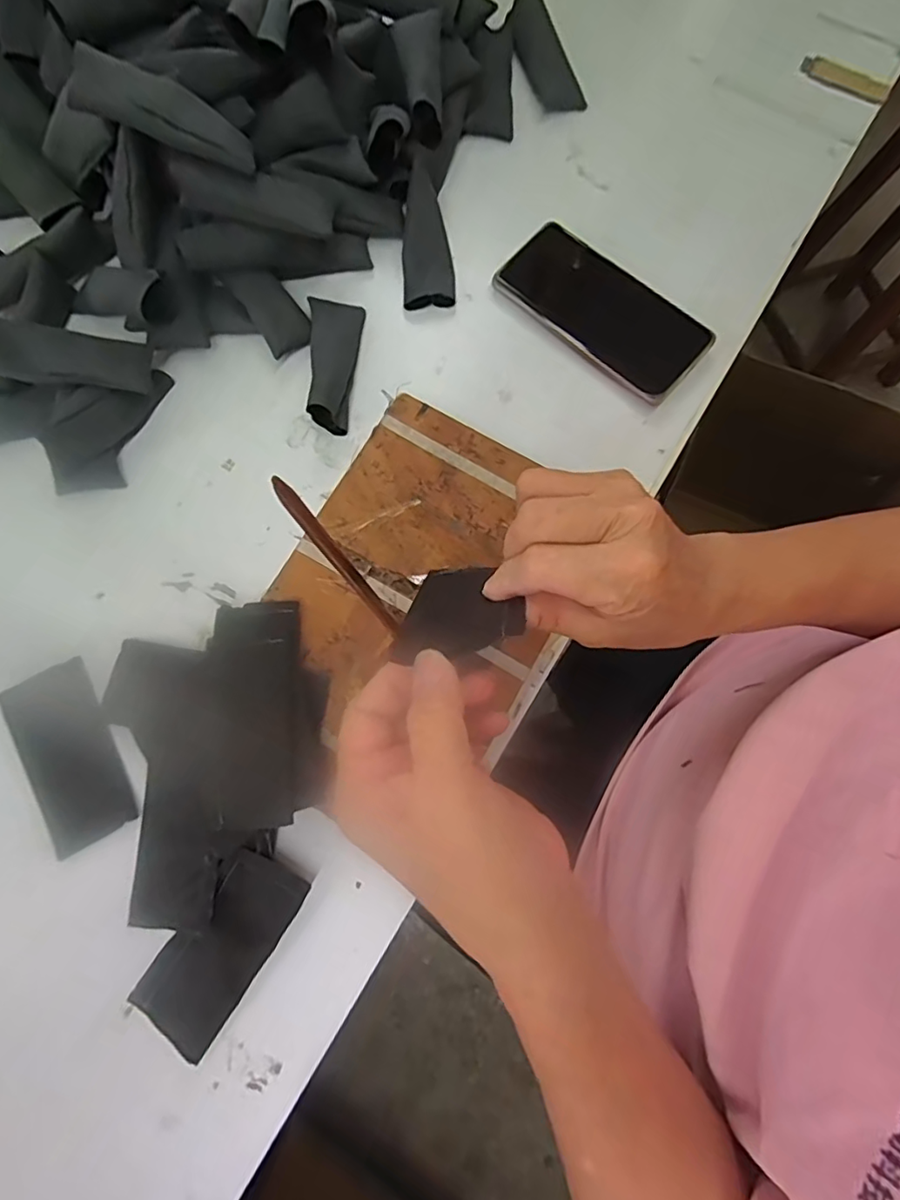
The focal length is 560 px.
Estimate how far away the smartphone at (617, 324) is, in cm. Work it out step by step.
Edge pixels: (513, 254), (686, 375)
Real span parallel to the image plane ~ 15.9 cm
Apparent span = sqrt((686 - 513)**2 + (375 - 254)**2) = 211 px
Distance from the camera = focal length * real span / apparent span = 560 * 15.9 / 211 = 42.2 cm
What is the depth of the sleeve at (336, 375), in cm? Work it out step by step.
Edge pixels: (338, 303), (319, 427)
Real span parallel to the image plane ~ 9.1 cm
Apparent span = sqrt((338 - 319)**2 + (427 - 303)**2) = 125 px
Distance from the camera = focal length * real span / apparent span = 560 * 9.1 / 125 = 40.8 cm
